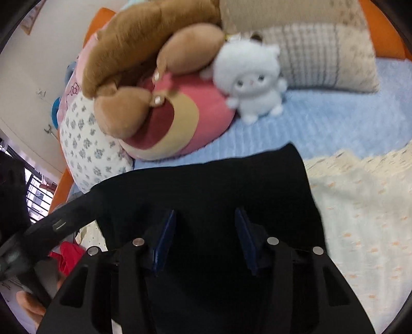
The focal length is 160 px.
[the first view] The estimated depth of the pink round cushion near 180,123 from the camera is 287 mm.
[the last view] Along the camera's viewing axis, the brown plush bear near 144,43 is 199 mm out.
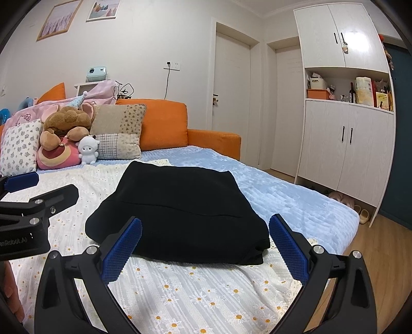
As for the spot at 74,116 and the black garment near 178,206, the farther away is the spot at 74,116.
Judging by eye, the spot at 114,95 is 970 mm from the camera.
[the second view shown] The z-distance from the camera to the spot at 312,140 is 1266 mm.
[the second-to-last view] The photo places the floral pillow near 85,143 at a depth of 411 mm.
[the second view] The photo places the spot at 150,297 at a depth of 129 mm.
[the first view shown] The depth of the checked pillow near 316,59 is 176 mm.
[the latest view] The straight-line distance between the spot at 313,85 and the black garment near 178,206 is 1678 mm.
